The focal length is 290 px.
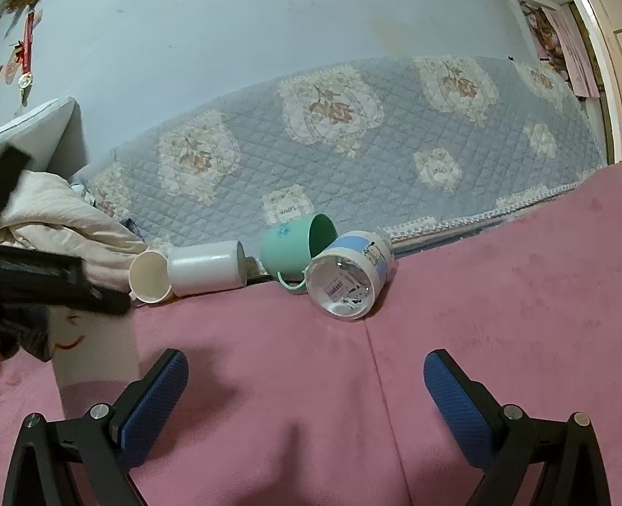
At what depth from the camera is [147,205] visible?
552 mm

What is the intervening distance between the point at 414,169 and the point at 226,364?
442 mm

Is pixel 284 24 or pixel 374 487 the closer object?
pixel 374 487

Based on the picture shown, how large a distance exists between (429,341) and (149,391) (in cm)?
20.5

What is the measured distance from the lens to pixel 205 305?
1.200 ft

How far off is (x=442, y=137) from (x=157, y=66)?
0.706 m

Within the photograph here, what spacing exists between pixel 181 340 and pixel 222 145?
397 mm

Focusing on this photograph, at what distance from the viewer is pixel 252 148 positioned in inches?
20.41

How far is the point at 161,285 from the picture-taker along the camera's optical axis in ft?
1.313

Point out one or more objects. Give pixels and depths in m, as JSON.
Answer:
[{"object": "quilted grey floral cover", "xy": [353, 141], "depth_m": 0.497}, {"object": "pink blanket", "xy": [514, 326], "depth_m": 0.174}]

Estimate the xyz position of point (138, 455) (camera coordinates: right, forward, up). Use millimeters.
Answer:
(-51, 57, -59)

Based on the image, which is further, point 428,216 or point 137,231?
point 137,231

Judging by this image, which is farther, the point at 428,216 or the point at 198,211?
the point at 198,211

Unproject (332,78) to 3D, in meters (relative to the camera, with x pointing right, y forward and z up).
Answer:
(0.042, 0.487, 0.346)

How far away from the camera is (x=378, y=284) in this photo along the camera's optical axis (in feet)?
0.960

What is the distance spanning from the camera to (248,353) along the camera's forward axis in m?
0.254

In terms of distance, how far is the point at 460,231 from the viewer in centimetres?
42.8

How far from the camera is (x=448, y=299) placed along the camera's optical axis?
251mm
